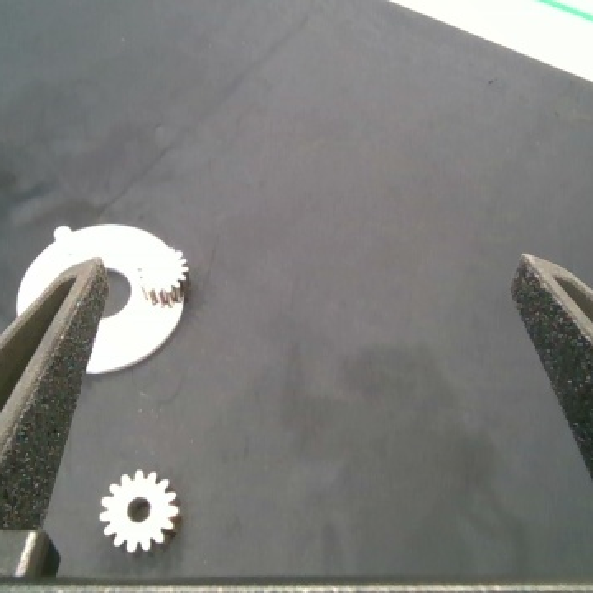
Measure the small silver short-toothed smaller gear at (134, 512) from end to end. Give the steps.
Real span ≈ 5.0 cm
Endpoints: (101, 519), (175, 504)
Span in the image = √((175 − 101)² + (519 − 504)²) = 76 px
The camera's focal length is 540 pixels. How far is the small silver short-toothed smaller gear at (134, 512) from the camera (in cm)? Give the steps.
Distance from the camera = focal length × real span / span in the image = 540 × 5.0 / 76 = 35.5 cm
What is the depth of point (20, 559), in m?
0.062
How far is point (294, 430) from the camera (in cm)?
40.8
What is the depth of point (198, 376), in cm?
42.5
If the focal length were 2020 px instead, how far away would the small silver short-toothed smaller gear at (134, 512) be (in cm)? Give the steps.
Distance from the camera = focal length × real span / span in the image = 2020 × 5.0 / 76 = 132.9 cm
